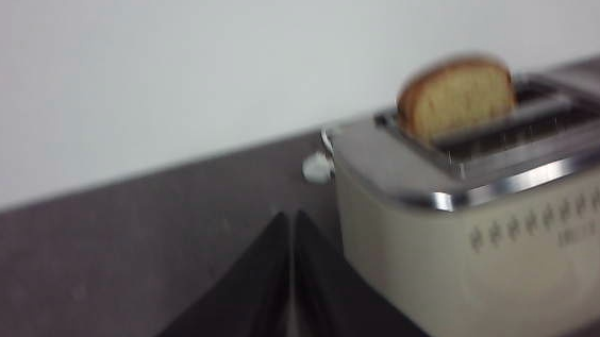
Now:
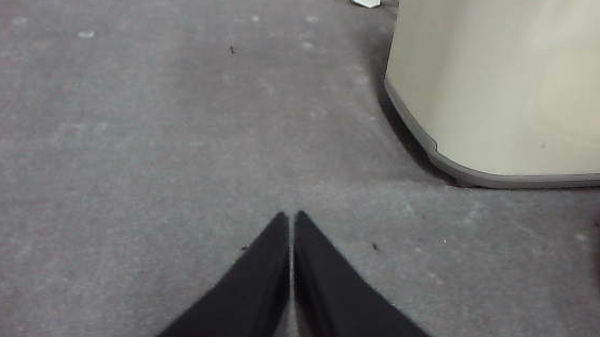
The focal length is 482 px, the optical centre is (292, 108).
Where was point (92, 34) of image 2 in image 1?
[85, 293]
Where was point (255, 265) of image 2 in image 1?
on the gripper
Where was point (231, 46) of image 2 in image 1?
[210, 270]
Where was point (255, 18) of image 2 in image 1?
[226, 226]
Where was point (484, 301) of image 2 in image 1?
out of view
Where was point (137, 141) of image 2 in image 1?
out of view
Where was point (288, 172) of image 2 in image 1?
out of view
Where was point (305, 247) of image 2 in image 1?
on the gripper
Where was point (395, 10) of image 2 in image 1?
hidden
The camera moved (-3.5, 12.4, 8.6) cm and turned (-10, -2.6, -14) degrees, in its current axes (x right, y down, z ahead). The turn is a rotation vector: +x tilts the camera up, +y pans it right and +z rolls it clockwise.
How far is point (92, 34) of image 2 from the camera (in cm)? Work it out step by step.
Match in image 1: (85, 293)
Lens distortion: small
Corrected for the turn = (85, 293) rotated by (10, 2.6, 14) degrees = (92, 151)
Shift in y = 151 − 34 = 117 px
Pixels from centre = 151 − 108 = 43 px
Depth = (focal length × move down − pixels from centre × move ahead) ÷ shift = (482 × 12.4 − 43 × 8.6) ÷ 117 = (5976.8 − 369.8) ÷ 117 = 5607 ÷ 117 = 47.9 cm
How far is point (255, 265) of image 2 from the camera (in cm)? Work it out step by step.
Match in image 1: it moves with the camera, so can't triangulate
Depth ≈ 9.2 cm
